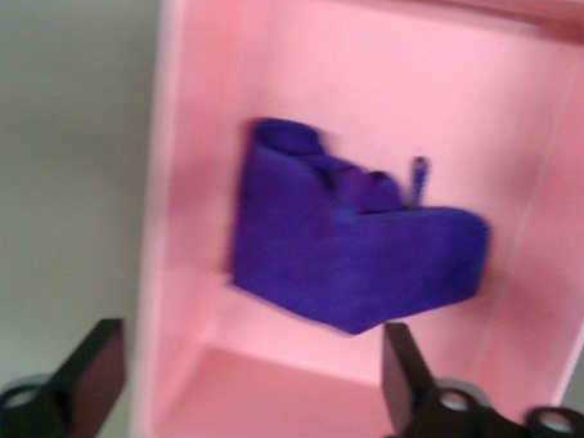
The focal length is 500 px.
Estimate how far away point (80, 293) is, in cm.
42.4
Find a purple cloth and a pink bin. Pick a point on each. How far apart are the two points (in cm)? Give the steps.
Purple cloth: at (332, 247), depth: about 32.6 cm
Pink bin: at (538, 90), depth: about 32.3 cm
Gap across the image: about 16.9 cm
Depth gap = 32.6 - 32.3 = 0.3 cm
Distance = sqrt(gap across the image^2 + depth gap^2) = sqrt(16.9^2 + 0.3^2) = 16.9 cm
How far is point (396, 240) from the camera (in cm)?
33.4
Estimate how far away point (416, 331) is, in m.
0.387
